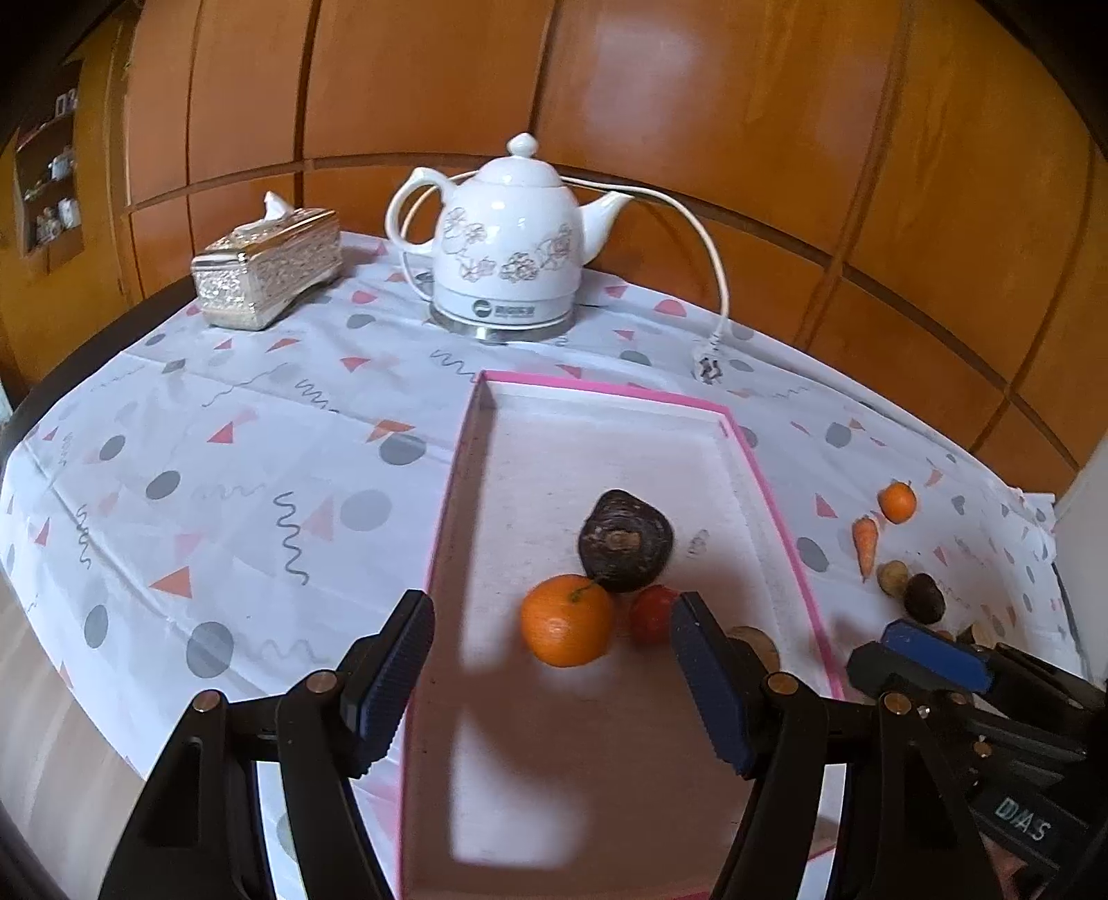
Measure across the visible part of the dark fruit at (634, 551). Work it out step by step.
Real size ≈ 4.5 cm
Endpoints: (585, 522), (663, 568)
Size in pixels = sqrt((663 - 585)^2 + (568 - 522)^2) = 91 px
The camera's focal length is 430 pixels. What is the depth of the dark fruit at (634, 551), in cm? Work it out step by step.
Depth = focal length * real size / size in pixels = 430 * 4.5 / 91 = 21.3 cm
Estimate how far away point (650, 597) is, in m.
0.187
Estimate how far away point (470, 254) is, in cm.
32.7
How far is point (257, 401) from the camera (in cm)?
27.8
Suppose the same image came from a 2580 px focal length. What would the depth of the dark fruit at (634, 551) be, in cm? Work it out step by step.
Depth = focal length * real size / size in pixels = 2580 * 4.5 / 91 = 127.6 cm
